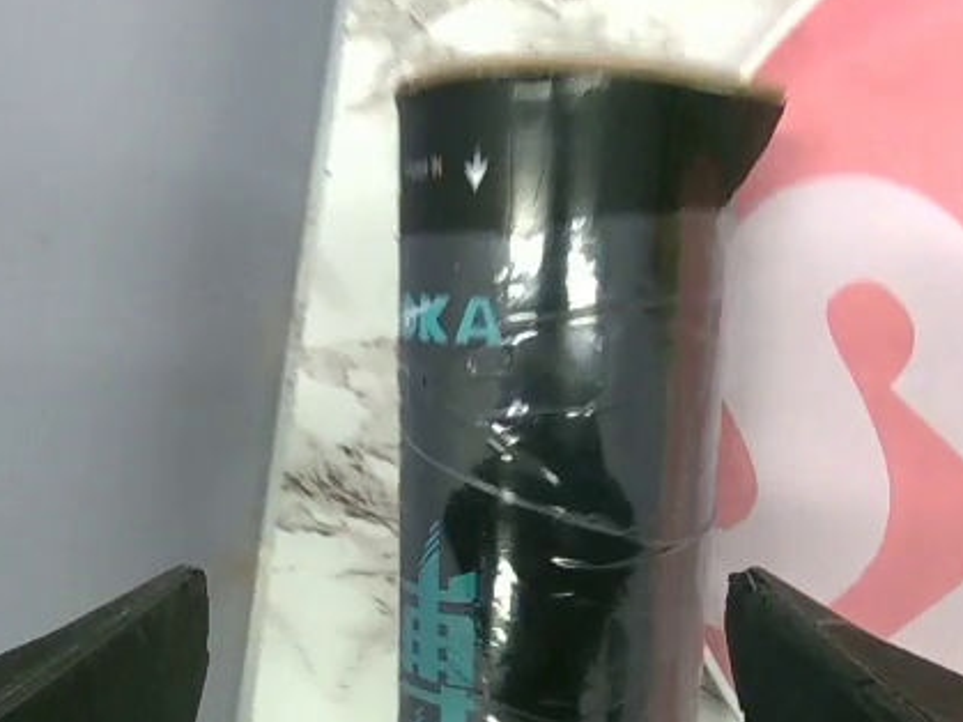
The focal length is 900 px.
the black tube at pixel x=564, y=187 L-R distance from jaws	Right by 1.5 cm
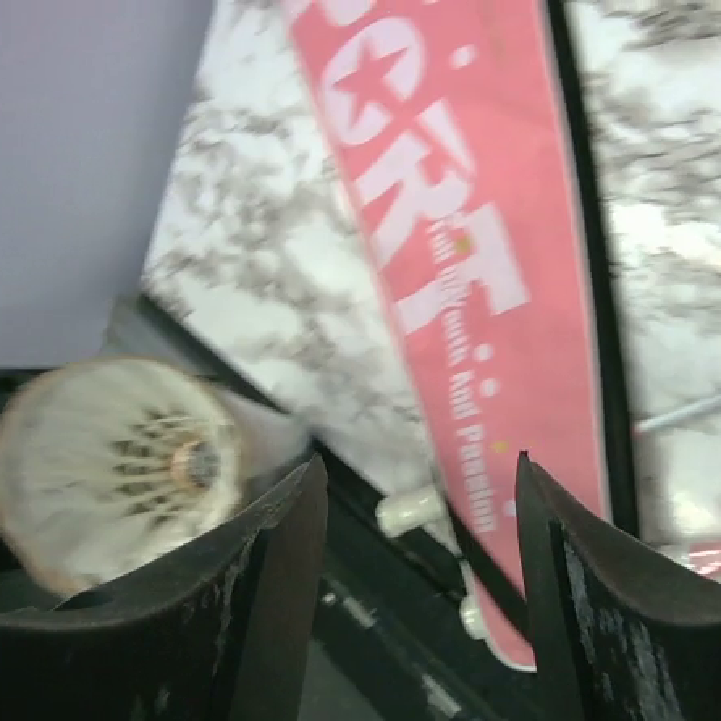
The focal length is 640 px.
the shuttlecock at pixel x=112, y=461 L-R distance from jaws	Left by 9.5 cm
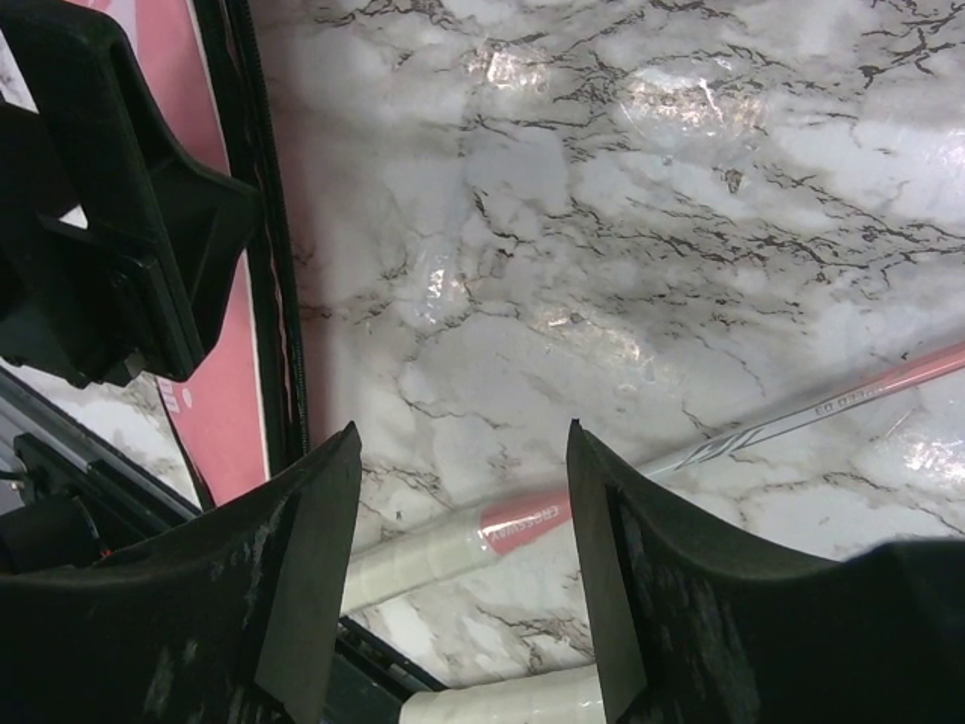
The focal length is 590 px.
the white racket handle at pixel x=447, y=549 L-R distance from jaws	Left by 1.1 cm
